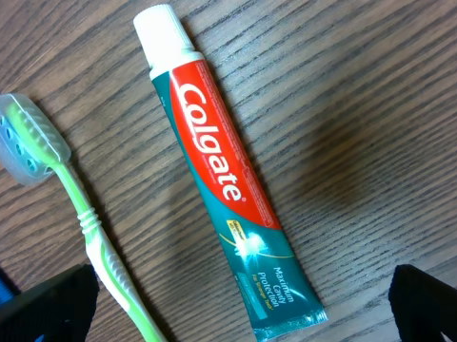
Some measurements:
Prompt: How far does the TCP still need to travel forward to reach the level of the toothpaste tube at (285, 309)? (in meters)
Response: 0.025 m from the fingertips.

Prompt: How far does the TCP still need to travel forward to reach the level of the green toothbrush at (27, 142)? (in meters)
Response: 0.049 m from the fingertips.

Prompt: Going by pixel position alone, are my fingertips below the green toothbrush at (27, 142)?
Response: Yes.

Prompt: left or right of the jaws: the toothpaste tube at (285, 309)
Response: Right, I think.

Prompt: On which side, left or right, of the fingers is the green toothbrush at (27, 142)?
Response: It's left for the green toothbrush at (27, 142).

